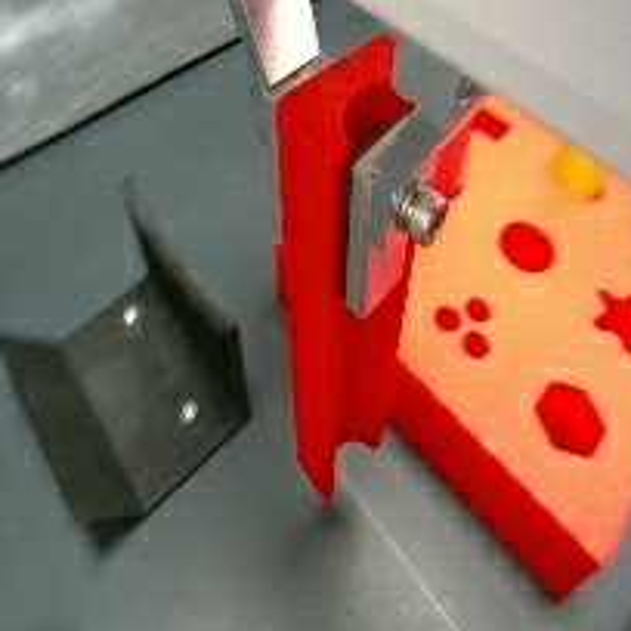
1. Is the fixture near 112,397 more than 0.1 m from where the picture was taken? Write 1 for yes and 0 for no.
1
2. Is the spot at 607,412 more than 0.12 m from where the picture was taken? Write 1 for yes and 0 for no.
1
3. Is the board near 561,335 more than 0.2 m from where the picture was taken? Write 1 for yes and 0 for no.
1
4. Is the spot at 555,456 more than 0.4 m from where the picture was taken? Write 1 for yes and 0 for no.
0
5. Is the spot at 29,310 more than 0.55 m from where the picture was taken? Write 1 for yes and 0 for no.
0
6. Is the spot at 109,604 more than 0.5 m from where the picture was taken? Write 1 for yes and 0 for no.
0
